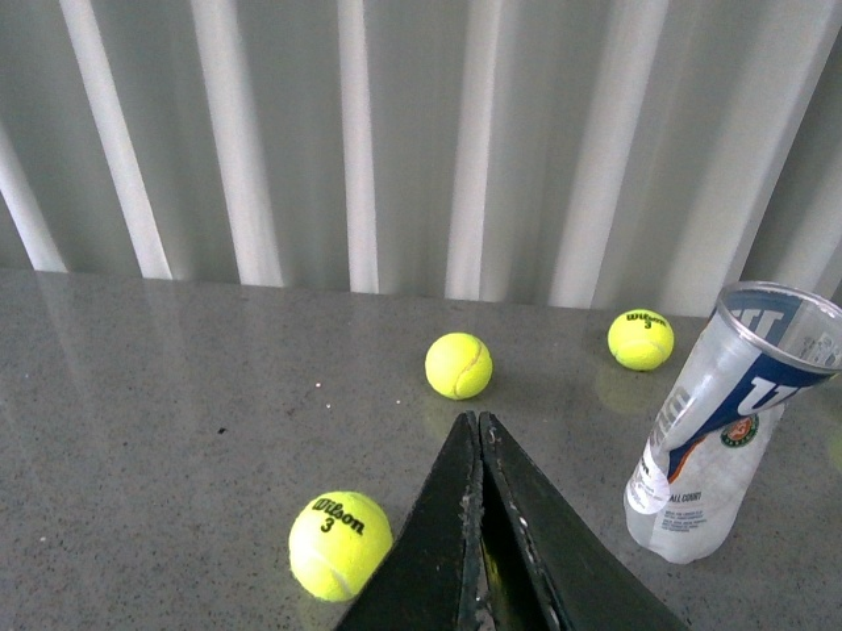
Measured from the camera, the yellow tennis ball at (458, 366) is 19.8 inches away.
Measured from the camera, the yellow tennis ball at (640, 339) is 22.3 inches away.
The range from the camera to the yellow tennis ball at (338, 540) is 12.7 inches.
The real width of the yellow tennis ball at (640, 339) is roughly 2.6 inches.
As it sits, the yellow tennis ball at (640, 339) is 2.3 inches tall.
